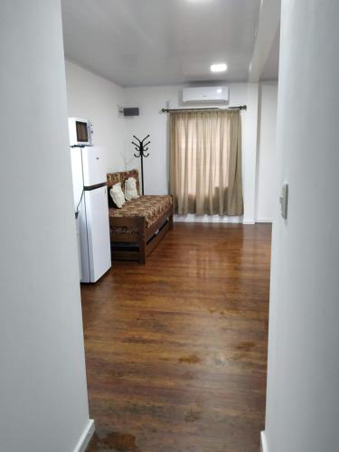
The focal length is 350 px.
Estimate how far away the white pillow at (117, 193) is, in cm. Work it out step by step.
Endpoints: (114, 184), (121, 208)
Real size ≈ 35.4 cm
Size in the image = √((121 - 114)² + (208 - 184)²) = 25 px
Distance from the camera = focal length × real size / size in the image = 350 × 35.4 / 25 = 495.6 cm
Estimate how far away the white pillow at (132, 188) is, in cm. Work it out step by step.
Endpoints: (129, 177), (132, 199)
Real size ≈ 38.7 cm
Size in the image = √((132 - 129)² + (199 - 177)²) = 22 px
Distance from the camera = focal length × real size / size in the image = 350 × 38.7 / 22 = 615.7 cm
